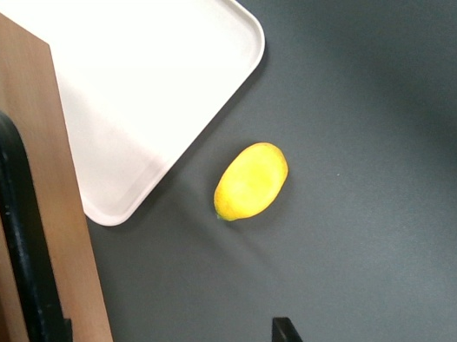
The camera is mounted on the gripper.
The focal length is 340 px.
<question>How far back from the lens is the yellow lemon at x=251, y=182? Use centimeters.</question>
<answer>31.2cm</answer>
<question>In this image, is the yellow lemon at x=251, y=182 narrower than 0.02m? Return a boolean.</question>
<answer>false</answer>
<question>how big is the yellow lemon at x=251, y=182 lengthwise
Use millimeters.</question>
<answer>84mm</answer>
